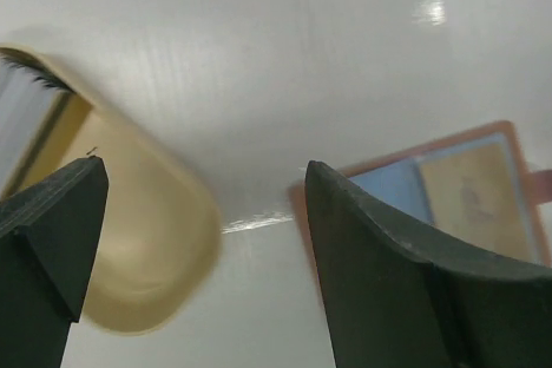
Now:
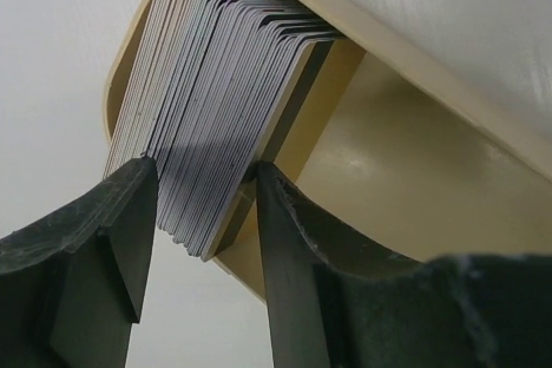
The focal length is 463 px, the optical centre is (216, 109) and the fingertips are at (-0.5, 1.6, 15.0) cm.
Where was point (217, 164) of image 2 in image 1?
out of view
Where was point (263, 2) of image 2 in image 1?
[35, 70]
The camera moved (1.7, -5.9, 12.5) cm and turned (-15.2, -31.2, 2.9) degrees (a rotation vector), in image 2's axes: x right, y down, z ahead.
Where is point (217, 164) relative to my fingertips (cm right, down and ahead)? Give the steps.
Match in image 1: out of view, so can't triangulate
Estimated depth: about 14.3 cm
Right of the camera = (x - centre x) * depth / focal length = (217 - 216) * 14.3 / 463 = 0.0 cm
Down from the camera = (y - centre y) * depth / focal length = (164 - 109) * 14.3 / 463 = 1.7 cm
Offset = (right, down, depth) - fingertips = (0.0, 1.7, 14.3) - (-0.5, 1.6, 15.0) = (0.5, 0.1, -0.7) cm
Between the fingers? yes
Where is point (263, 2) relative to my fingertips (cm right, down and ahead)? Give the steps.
Match in image 1: (35, 70)
Lens distortion: small
Corrected for the turn = (35, 70) rotated by (15.2, 31.2, -2.9) degrees = (290, -53)
Shift in y = -53 - 2 = -55 px
Pixels from centre = -53 - 109 = -162 px
Depth = (focal length * move down - pixels from centre * move ahead) / shift = (463 * (-5.9) - (-162) * 12.5) / (-55) = (-2731.7 - (-2025)) / (-55) = -706.7 / (-55) = 12.8 cm
Right of the camera = (x - centre x) * depth / focal length = (263 - 216) * 12.8 / 463 = 1.3 cm
Down from the camera = (y - centre y) * depth / focal length = (2 - 109) * 12.8 / 463 = -3.0 cm
Offset = (right, down, depth) - fingertips = (1.3, -3.0, 12.8) - (-0.5, 1.6, 15.0) = (1.8, -4.6, -2.2) cm
Between the fingers? no
